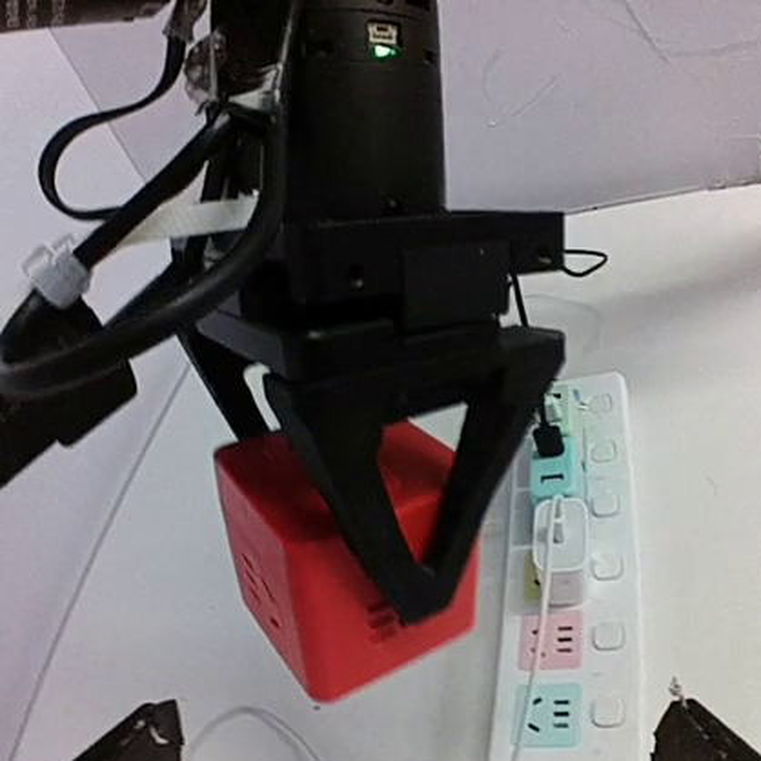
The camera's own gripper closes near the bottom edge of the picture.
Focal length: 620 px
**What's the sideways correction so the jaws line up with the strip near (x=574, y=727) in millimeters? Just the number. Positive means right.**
76

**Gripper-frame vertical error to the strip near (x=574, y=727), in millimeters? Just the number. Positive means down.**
165

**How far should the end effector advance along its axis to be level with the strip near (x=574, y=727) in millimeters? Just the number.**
124

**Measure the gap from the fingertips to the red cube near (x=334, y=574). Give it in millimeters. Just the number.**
60

